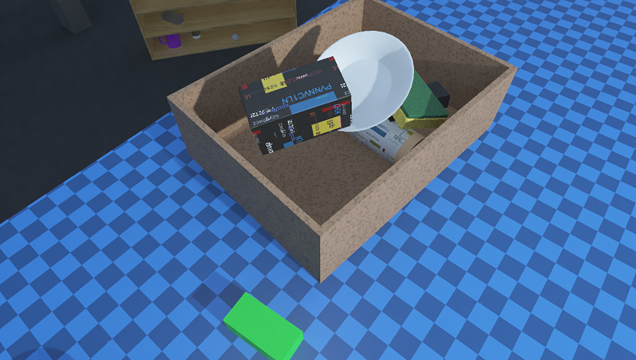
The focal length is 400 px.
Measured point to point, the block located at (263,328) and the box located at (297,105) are 261 millimeters apart.
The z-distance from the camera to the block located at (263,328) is 443 millimeters.
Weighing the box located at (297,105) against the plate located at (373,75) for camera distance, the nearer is the box.
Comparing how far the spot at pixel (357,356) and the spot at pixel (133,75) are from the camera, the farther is the spot at pixel (133,75).
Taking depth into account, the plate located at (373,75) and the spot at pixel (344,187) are 167 millimeters apart.
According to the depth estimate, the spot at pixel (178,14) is 2227 millimeters from the camera.
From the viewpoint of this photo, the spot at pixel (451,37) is 626 millimeters away.
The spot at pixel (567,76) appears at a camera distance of 755 millimeters.
